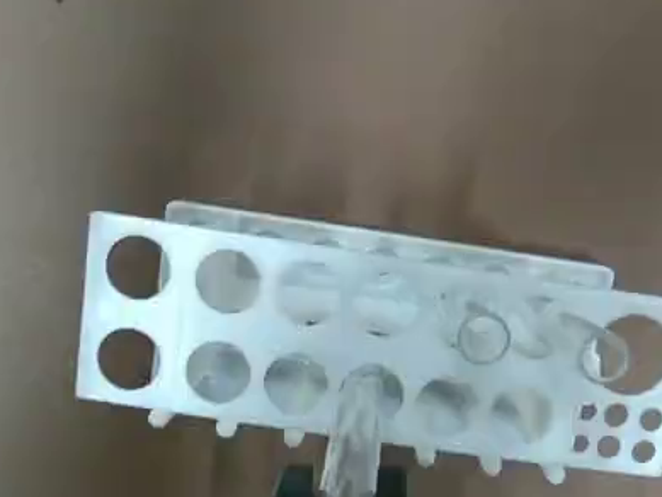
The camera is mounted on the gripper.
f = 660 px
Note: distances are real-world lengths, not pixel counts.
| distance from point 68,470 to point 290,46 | 24.6 centimeters |
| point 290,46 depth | 31.9 centimeters |
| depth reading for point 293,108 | 32.2 centimeters |
